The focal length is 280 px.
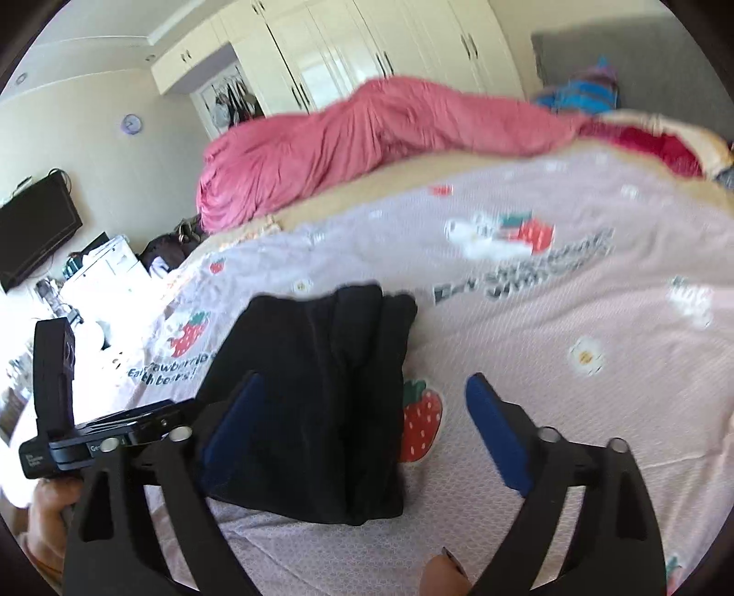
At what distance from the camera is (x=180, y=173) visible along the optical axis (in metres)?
2.193

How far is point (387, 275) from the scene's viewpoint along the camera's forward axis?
36.3 centimetres

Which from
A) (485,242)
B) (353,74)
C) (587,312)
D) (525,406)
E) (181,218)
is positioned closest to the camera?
(525,406)

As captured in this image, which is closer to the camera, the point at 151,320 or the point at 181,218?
the point at 151,320

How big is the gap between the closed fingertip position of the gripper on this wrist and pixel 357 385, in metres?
0.068

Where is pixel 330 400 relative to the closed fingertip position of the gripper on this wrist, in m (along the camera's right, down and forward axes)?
(-0.024, 0.027, 0.042)

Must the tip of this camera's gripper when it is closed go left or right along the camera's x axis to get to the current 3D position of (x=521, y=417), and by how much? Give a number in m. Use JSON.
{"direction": "right", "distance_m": 0.048}

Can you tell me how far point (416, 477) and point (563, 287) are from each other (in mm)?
221

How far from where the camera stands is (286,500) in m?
0.141

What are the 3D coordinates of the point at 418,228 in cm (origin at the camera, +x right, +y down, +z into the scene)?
(8.7, -11.9, 44.5)

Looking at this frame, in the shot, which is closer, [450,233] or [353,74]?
[450,233]

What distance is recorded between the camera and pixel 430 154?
1.015 m

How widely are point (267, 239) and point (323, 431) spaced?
61.1cm

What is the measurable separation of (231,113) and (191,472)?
3629mm

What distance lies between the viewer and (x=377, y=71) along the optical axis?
1858mm

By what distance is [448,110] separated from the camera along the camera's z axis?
0.845m

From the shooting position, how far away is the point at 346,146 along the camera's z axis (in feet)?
3.255

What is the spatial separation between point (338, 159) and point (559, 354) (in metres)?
1.064

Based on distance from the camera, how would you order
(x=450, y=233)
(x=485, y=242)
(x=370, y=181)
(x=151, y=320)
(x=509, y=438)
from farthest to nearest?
(x=370, y=181) > (x=151, y=320) > (x=450, y=233) > (x=485, y=242) > (x=509, y=438)

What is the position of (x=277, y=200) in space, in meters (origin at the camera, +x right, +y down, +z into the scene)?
(-0.365, -0.416, 1.078)

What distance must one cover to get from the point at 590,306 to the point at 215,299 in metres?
0.618

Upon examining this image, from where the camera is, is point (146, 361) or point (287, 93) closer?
point (146, 361)

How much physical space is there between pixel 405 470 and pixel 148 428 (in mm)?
175

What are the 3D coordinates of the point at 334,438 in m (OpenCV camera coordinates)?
(-0.018, 0.081, 0.150)

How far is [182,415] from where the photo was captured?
0.545 feet

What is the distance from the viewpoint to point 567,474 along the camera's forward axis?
46mm

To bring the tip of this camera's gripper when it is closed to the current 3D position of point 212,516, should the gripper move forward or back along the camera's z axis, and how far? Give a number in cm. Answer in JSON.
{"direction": "back", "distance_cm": 8.9}
